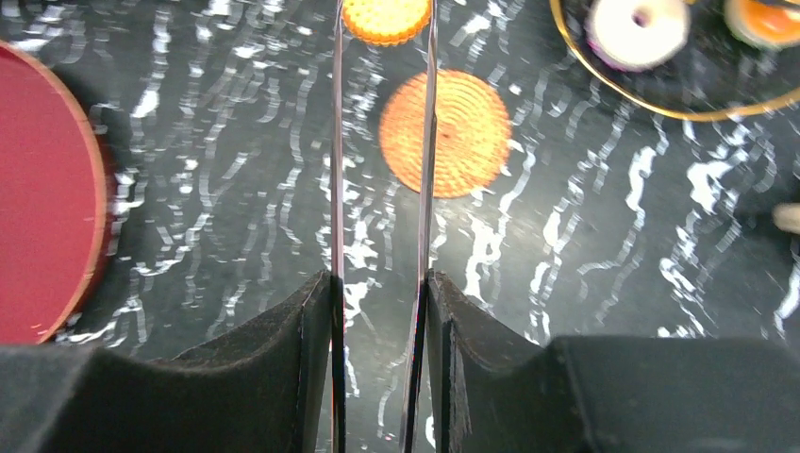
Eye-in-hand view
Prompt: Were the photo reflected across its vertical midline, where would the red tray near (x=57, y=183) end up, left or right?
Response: right

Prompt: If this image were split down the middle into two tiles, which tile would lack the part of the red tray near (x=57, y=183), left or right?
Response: right

